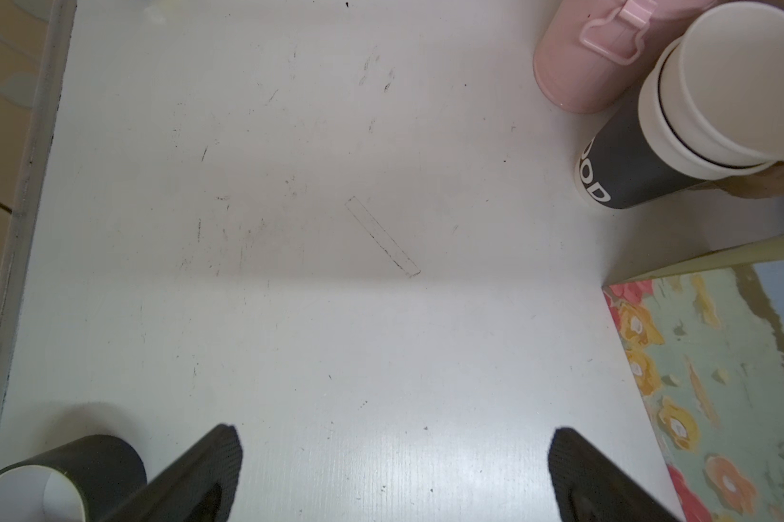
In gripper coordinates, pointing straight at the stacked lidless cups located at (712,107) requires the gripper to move up.
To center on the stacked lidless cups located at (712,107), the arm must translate right.
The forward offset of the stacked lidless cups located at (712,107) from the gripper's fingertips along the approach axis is 0.13 m.
